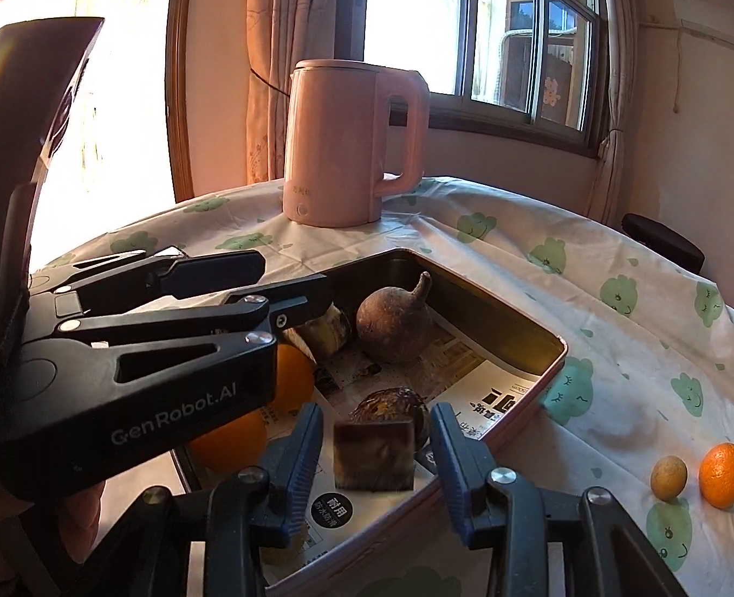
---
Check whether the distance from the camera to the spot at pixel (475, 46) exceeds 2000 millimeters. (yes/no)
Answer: no
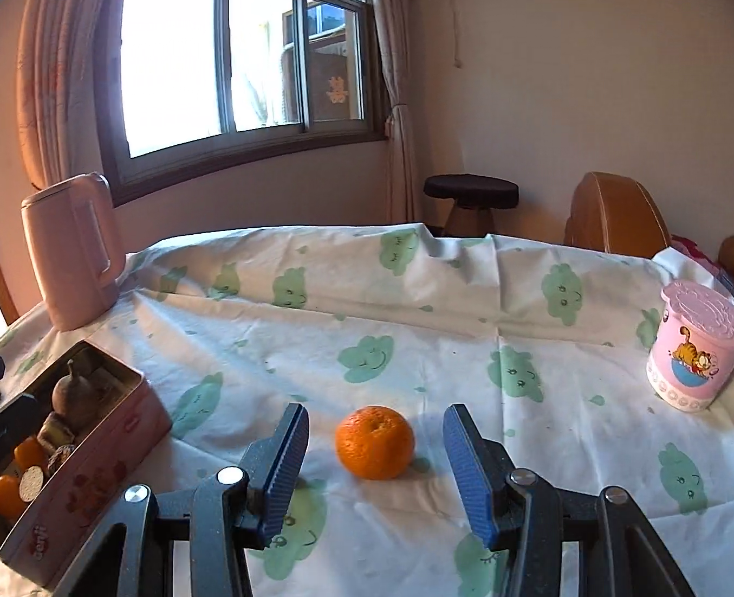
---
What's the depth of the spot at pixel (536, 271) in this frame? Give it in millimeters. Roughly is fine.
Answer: 300 millimeters
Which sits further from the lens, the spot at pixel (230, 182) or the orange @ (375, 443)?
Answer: the spot at pixel (230, 182)
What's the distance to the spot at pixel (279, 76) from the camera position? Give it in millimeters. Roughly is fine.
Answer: 1444 millimeters
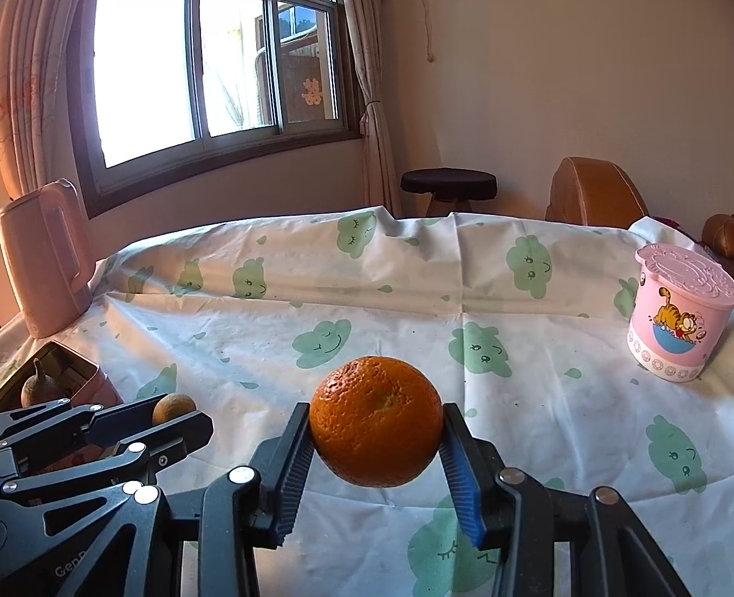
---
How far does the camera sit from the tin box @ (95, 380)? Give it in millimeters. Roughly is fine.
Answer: 169 millimeters
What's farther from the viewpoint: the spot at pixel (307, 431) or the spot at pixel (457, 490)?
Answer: the spot at pixel (307, 431)
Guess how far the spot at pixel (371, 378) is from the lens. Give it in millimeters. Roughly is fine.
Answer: 101 millimeters
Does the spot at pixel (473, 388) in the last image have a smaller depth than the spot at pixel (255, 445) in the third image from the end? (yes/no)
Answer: no
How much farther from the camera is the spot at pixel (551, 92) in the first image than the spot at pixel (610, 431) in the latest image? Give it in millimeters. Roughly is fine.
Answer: 1281 millimeters
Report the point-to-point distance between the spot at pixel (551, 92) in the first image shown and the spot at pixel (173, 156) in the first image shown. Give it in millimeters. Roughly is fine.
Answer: 1908 millimeters
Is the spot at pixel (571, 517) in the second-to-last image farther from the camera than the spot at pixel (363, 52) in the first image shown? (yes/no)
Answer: no
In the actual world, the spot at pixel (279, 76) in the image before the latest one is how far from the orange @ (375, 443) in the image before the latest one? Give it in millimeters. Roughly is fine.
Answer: 1864 millimeters
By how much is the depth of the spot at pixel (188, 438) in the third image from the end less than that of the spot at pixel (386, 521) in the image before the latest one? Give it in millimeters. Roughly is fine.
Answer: 87 millimeters
